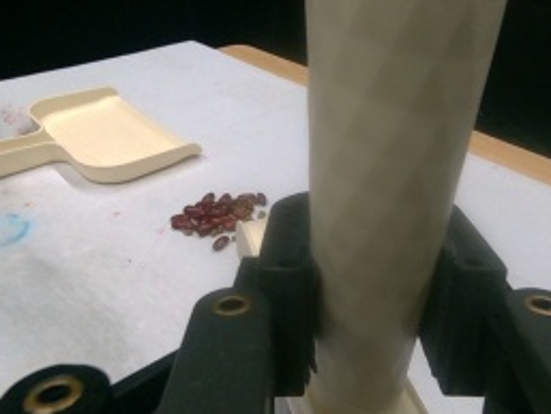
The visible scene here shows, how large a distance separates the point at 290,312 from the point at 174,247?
0.279 meters

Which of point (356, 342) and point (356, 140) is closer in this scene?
point (356, 140)

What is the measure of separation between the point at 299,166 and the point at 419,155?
15.10 inches

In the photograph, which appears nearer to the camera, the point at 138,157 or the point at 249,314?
the point at 249,314

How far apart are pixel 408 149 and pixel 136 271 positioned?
29.1cm

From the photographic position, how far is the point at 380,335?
8.5cm

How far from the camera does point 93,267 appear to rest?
0.331 metres

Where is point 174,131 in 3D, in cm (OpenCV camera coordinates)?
(-10.3, -7.8, 50.0)

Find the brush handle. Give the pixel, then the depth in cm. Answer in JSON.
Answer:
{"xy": [395, 155], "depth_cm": 6.3}

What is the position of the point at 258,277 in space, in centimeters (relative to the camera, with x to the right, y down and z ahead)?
(-0.3, 1.2, 7.9)

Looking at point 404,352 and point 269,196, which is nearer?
point 404,352

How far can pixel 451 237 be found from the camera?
0.273 feet

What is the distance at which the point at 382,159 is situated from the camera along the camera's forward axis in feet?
0.211

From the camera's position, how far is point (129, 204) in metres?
0.391

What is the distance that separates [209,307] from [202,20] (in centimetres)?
135.6

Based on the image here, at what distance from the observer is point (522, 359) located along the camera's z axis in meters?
0.060

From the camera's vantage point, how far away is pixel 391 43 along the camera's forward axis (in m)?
0.055

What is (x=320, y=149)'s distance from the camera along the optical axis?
0.070 metres
